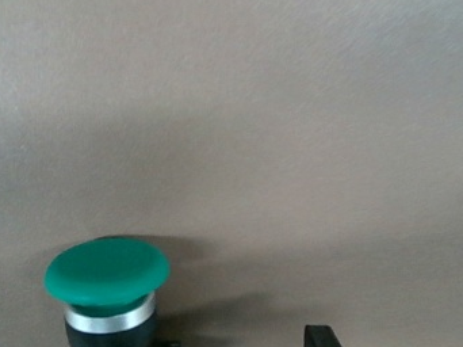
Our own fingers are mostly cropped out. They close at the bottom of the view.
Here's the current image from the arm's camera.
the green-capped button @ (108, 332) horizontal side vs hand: left
